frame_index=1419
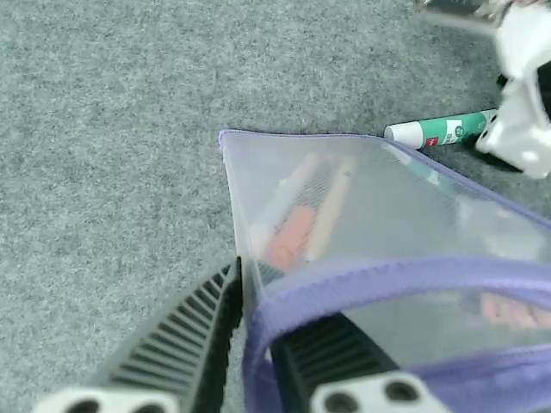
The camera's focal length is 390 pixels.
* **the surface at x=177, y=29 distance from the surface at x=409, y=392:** 29.5cm
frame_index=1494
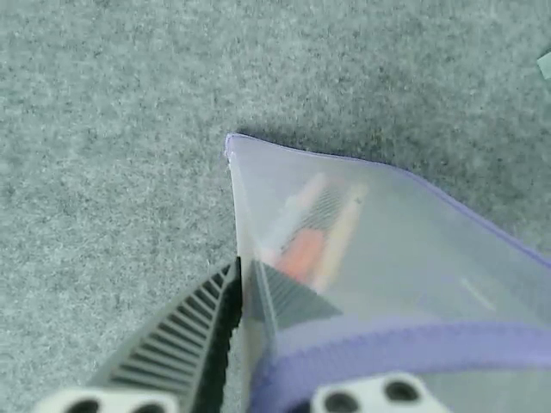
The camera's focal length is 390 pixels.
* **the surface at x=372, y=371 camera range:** 8.5cm
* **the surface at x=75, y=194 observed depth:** 27.0cm
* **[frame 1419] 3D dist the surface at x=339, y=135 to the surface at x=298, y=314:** 21.4cm
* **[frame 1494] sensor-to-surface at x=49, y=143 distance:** 27.0cm
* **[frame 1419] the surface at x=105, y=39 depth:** 29.3cm
